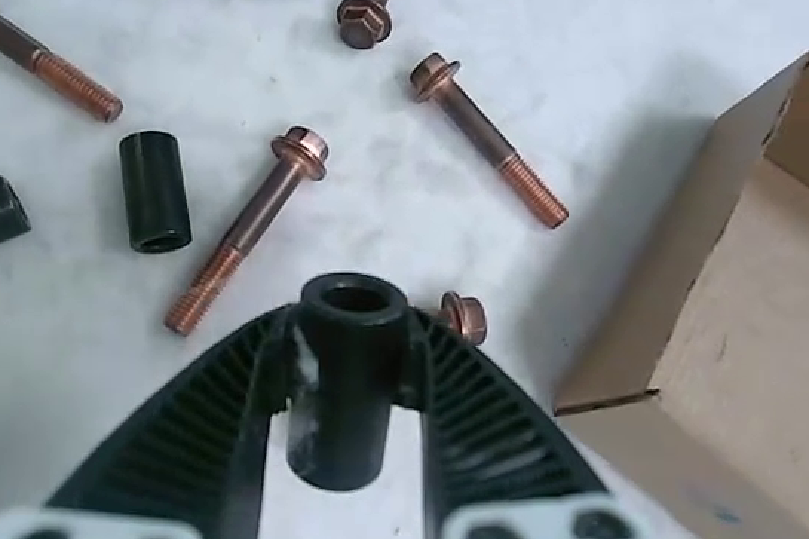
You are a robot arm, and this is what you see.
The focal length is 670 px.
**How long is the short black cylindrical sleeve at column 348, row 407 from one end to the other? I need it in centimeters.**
4.1 centimeters

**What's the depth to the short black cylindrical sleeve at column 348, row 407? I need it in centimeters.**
11.9 centimeters

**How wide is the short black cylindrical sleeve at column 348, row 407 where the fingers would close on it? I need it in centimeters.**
1.9 centimeters

